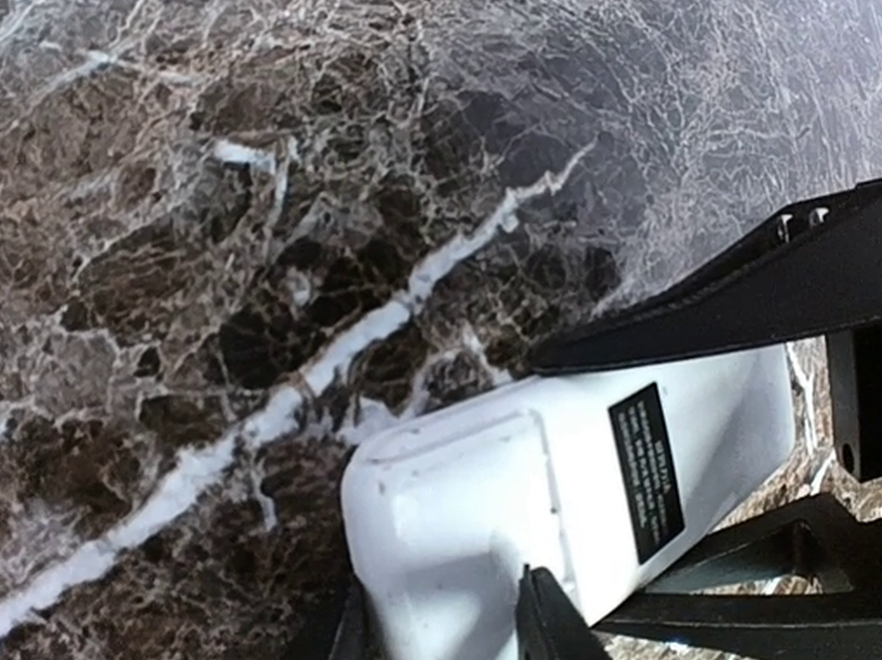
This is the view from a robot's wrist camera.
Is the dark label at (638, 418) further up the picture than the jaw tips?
Yes.
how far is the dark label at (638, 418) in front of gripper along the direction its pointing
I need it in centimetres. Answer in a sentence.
Measured along the approach axis, the fingertips are short of the dark label at (638, 418) by 3.1 centimetres.
